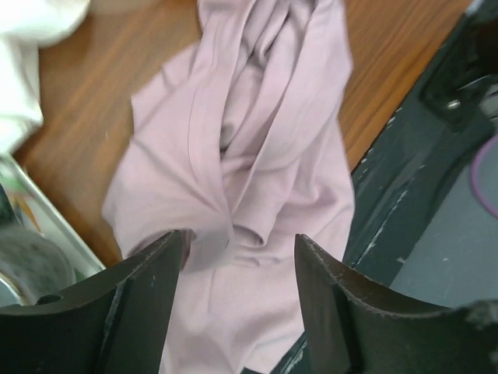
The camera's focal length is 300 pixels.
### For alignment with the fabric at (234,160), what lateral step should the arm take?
left by 7 mm

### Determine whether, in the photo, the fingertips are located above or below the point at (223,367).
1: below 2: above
2: above

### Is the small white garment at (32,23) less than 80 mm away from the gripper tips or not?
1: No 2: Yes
1: No

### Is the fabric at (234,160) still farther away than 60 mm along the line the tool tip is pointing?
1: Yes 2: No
1: Yes

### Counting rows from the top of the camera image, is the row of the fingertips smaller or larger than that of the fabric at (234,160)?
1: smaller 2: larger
2: larger

